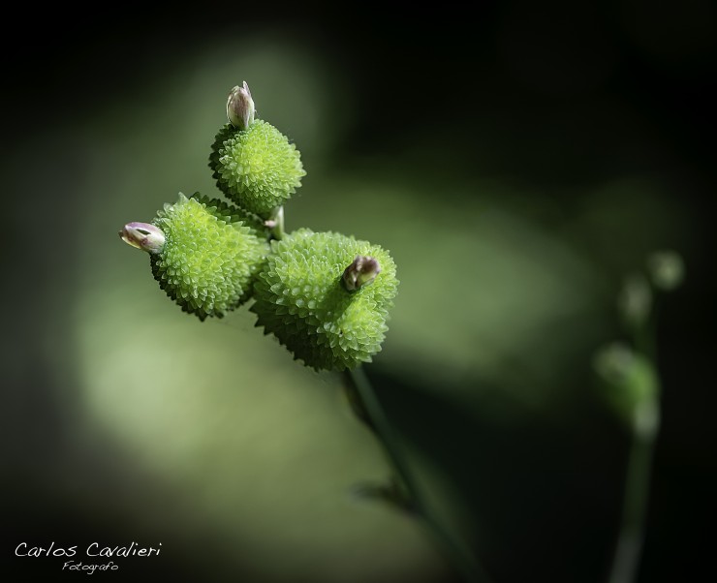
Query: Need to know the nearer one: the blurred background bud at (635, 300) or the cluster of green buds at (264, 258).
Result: cluster of green buds
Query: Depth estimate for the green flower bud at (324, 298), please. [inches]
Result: 7.7
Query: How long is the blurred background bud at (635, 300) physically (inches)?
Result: 0.5
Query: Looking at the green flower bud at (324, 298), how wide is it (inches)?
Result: 0.9
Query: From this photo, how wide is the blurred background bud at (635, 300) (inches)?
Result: 0.3
